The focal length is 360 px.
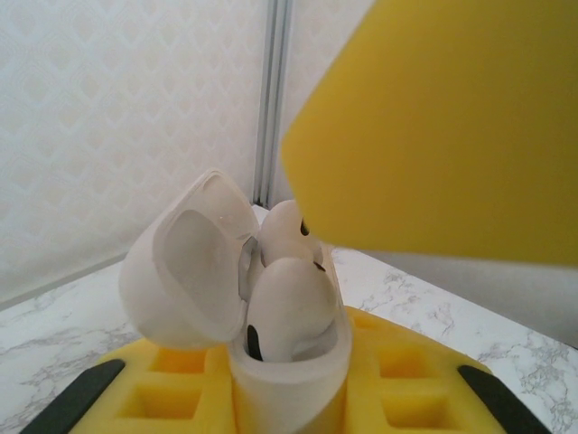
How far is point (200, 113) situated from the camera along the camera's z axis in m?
0.643

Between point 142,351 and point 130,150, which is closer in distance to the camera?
point 142,351

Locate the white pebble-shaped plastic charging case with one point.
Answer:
[284,398]

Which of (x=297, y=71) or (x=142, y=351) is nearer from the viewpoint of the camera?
(x=142, y=351)

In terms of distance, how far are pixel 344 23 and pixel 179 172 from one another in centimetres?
40.8

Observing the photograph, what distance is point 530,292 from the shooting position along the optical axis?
23.37 inches

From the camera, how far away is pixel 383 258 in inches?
29.10

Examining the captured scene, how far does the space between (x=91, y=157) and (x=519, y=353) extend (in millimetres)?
668

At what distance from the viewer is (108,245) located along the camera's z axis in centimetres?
59.0

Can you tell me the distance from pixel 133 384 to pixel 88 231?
56.8 centimetres

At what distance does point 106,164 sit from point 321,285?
0.543 meters

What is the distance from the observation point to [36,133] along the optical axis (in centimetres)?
43.8

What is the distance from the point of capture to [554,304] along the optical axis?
578mm

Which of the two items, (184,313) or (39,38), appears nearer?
(184,313)

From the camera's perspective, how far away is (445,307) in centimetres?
56.4

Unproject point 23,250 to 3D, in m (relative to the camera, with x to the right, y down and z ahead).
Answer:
(-0.360, 0.045, 0.480)

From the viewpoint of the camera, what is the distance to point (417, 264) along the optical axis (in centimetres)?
69.9

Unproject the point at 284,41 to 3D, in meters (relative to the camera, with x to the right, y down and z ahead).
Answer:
(-0.003, -0.356, 0.716)
